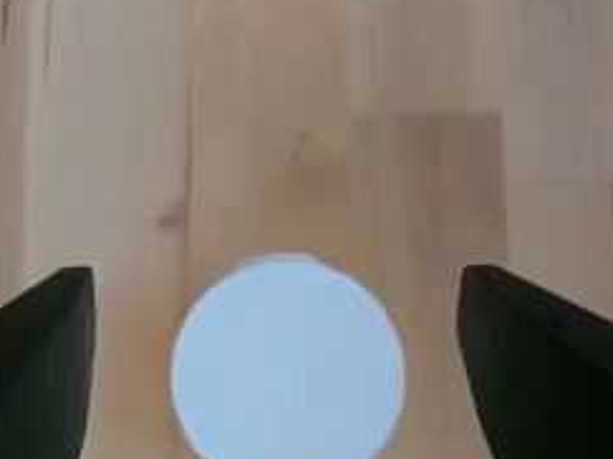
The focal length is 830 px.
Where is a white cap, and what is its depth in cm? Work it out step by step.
Pixel: (288, 354)
Opposite edges: (172, 374), (402, 374)
Span in pixels = 402 - 172 = 230 px
Actual span: about 4.5 cm
Depth = focal length * actual span / span in pixels = 830 * 4.5 / 230 = 16.2 cm
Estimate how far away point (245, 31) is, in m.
0.237
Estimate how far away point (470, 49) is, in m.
0.237
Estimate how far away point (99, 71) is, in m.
0.235
